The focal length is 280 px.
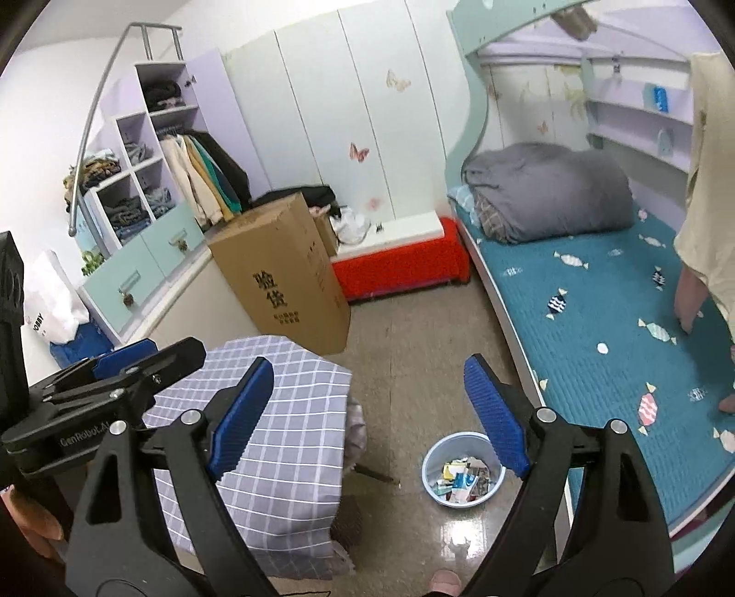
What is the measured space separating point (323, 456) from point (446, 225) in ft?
5.01

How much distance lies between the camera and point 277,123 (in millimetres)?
1502

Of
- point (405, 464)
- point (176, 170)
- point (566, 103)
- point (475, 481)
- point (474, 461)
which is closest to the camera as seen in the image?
point (475, 481)

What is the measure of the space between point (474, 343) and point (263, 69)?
200.1 cm

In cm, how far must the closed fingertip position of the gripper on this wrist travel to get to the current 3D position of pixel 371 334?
149.7

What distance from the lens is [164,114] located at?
106.3cm

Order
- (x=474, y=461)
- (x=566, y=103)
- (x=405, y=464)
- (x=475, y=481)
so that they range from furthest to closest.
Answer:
(x=566, y=103), (x=405, y=464), (x=474, y=461), (x=475, y=481)

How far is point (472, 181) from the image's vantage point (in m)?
1.40

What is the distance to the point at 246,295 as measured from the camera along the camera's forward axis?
1.37 metres

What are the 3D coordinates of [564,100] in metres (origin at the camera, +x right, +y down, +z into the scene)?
(1.279, -1.195, 1.231)

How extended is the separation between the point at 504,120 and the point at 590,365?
4.905 ft

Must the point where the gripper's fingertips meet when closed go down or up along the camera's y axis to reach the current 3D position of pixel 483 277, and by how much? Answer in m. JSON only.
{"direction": "up", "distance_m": 0.062}

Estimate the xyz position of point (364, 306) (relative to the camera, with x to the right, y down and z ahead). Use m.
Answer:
(-0.033, 0.152, 1.830)

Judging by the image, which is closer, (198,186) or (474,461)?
(474,461)

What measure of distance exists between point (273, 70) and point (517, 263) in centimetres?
172.1

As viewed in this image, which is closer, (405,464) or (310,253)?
(405,464)

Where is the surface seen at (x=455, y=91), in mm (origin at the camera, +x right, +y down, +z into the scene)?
(507, -1133, 1340)

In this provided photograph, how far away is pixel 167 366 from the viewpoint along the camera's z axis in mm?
104

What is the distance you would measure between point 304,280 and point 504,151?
1335 millimetres

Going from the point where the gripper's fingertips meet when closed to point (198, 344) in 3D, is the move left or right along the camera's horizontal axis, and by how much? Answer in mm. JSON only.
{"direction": "left", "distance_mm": 94}

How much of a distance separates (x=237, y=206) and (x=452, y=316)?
4.370 feet

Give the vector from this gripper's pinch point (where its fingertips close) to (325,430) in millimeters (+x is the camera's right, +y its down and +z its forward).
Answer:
(-76, 212, 298)

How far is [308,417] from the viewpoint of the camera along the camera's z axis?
45.7 cm

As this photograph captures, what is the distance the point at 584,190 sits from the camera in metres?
0.96

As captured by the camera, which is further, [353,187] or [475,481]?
[353,187]

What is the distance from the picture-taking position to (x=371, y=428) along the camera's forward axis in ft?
3.68

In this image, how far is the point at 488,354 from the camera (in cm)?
125.1
